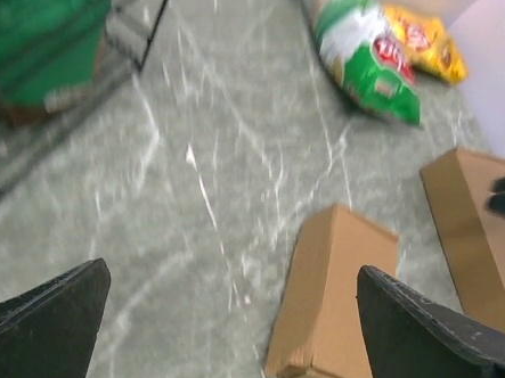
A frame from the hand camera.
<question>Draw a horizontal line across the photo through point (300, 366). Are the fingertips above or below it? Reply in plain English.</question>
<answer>The fingertips appear above point (300, 366) in the photo.</answer>
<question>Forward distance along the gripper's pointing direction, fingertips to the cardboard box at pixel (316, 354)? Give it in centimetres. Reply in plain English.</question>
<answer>About 7.1 cm, forward only.</answer>
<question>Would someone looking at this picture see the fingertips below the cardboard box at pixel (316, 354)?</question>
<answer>No.</answer>
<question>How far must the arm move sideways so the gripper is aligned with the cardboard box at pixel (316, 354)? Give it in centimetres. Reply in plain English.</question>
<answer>About 6.2 cm to the right, I think.</answer>
